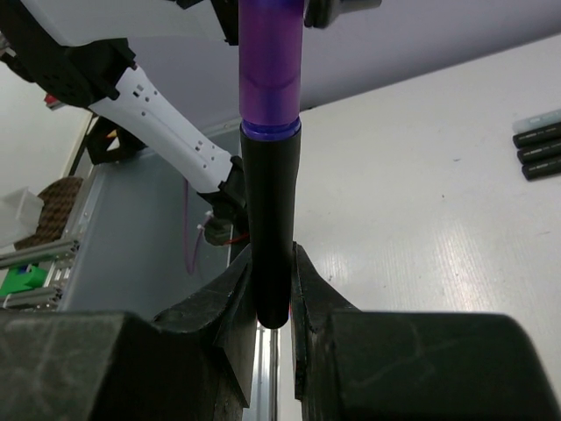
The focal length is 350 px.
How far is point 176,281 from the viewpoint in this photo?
2.139 ft

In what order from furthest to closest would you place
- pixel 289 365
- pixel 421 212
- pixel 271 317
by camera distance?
pixel 421 212 > pixel 289 365 > pixel 271 317

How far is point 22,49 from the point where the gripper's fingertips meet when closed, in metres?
0.345

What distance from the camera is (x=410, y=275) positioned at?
49.5 cm

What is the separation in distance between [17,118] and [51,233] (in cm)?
149.0

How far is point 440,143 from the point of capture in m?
0.587

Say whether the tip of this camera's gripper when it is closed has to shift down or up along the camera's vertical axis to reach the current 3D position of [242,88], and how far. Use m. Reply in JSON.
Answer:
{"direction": "up", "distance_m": 0.047}

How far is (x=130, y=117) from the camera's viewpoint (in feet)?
1.337

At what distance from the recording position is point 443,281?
474mm

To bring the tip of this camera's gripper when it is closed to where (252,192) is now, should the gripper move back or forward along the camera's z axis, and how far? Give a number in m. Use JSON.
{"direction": "back", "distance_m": 0.051}

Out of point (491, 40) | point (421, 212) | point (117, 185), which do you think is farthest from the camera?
point (117, 185)

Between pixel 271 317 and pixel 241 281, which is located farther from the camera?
pixel 271 317

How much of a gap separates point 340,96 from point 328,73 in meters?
0.066

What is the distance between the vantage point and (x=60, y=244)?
2.666 ft

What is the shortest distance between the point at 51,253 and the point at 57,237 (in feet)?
0.993

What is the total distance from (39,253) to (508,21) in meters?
1.124

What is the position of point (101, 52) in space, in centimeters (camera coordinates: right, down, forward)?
(-19.8, -16.6, 36.2)

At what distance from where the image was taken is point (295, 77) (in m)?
0.082

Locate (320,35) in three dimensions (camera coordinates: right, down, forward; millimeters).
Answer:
(64, -331, 656)

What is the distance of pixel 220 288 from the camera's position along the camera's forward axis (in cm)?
9.4

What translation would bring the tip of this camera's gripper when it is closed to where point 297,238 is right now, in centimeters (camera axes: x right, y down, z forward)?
(2.3, 3.3, 45.1)

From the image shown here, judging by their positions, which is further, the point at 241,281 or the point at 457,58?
the point at 457,58

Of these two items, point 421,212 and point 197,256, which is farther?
point 197,256

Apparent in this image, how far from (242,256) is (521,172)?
0.534 meters

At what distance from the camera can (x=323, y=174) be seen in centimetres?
65.0

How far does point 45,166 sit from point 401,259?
2.471 metres

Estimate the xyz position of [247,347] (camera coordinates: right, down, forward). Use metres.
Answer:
(-0.011, 0.039, 0.097)
